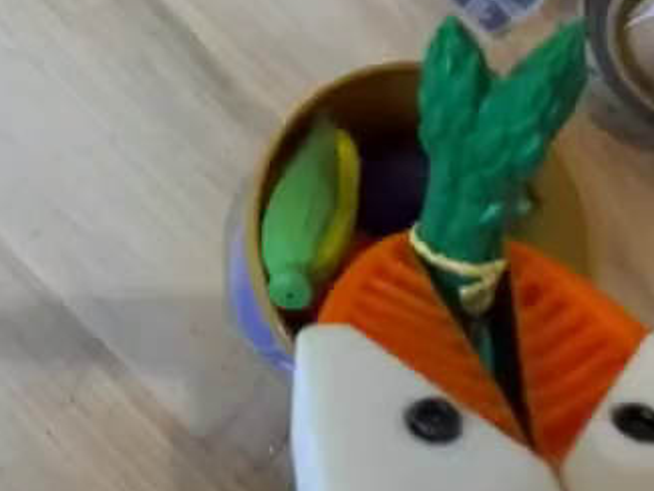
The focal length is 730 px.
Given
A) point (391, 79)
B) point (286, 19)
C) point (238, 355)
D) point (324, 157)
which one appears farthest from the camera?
point (286, 19)

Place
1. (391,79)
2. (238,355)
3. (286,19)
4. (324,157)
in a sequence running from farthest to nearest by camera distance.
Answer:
(286,19), (238,355), (391,79), (324,157)

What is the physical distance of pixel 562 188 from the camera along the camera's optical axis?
0.322m

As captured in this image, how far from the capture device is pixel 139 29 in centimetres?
38.1

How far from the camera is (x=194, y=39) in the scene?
389 millimetres

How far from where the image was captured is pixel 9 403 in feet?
1.016

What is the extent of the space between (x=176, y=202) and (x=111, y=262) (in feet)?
0.146

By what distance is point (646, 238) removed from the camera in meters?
0.444

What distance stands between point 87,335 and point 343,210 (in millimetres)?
136

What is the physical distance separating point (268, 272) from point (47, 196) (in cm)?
13.8

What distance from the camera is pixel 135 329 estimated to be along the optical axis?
1.103 ft

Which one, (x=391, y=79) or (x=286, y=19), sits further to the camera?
(x=286, y=19)

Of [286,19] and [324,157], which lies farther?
[286,19]

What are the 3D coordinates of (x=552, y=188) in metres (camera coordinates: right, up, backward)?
(0.096, 0.024, -0.321)

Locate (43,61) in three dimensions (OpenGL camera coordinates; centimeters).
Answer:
(-14.2, 9.2, -35.9)

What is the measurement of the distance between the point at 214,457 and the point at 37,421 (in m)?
0.080

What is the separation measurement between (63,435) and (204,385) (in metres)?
0.066

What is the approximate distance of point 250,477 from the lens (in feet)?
1.095

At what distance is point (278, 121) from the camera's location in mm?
392

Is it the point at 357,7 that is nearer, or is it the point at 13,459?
the point at 13,459

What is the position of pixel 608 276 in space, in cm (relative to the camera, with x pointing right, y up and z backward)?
(15.9, -1.8, -42.7)

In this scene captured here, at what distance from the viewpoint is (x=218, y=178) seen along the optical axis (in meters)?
0.371

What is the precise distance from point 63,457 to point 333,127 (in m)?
0.183
